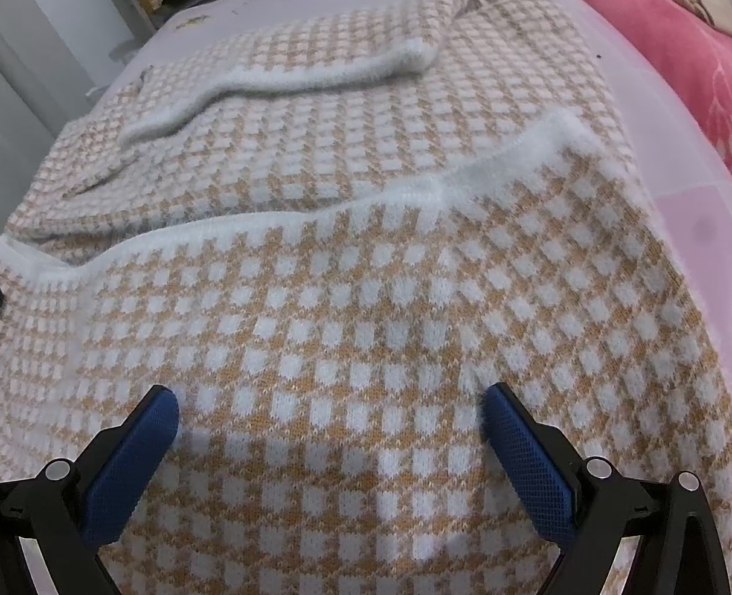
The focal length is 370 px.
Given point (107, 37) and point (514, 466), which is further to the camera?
point (107, 37)

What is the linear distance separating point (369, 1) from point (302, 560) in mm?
437

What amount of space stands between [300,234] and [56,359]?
14.0 centimetres

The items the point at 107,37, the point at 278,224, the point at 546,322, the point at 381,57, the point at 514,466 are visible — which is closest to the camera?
the point at 514,466

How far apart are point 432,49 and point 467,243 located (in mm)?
112

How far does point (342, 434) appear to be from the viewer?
98 mm

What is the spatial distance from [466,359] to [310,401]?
0.046 meters

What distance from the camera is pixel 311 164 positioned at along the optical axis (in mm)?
140

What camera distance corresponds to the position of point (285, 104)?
0.167 m

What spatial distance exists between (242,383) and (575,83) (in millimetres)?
196

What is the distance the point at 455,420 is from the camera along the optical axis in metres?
0.099

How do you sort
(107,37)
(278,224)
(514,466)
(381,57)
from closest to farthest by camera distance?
(514,466), (278,224), (381,57), (107,37)

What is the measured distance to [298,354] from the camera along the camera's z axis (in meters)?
0.107

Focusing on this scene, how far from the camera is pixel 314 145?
0.146m

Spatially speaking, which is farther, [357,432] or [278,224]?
[278,224]

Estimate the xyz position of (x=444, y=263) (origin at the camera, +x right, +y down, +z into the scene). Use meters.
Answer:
(0.024, -0.010, 0.112)

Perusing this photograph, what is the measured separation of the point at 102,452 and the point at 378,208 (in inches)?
4.25

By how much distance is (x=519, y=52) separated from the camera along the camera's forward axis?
6.34 inches

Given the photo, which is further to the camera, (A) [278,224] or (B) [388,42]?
(B) [388,42]

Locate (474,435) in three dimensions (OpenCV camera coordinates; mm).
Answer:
(31, 38, 96)

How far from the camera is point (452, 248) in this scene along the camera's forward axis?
0.114 meters

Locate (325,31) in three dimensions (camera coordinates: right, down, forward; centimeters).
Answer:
(-2.1, -16.4, 18.5)

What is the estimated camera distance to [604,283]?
10.1cm
